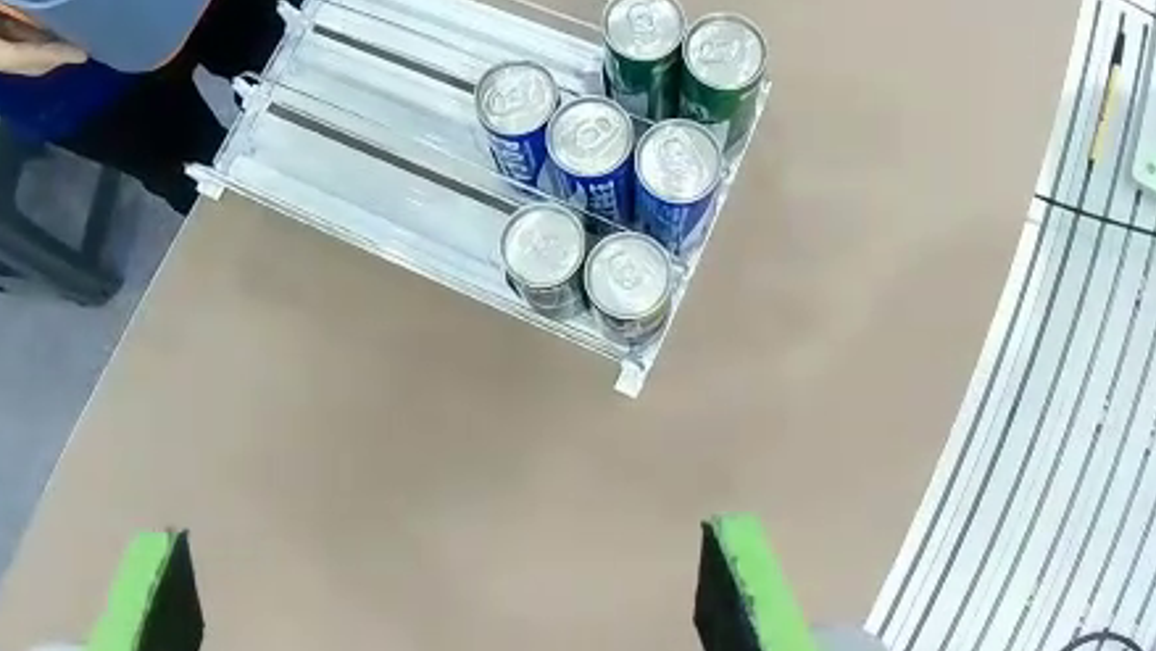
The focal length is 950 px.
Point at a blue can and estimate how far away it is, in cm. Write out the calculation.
Location: (588, 143)
Edge pixels: (551, 162), (630, 162)
Apparent size = 630 - 551 = 79 px
Physical size: about 4.6 cm
Distance = focal length * physical size / apparent size = 950 * 4.6 / 79 = 55.3 cm
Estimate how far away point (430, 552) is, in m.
0.646
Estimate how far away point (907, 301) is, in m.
0.624
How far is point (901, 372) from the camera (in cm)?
61.3
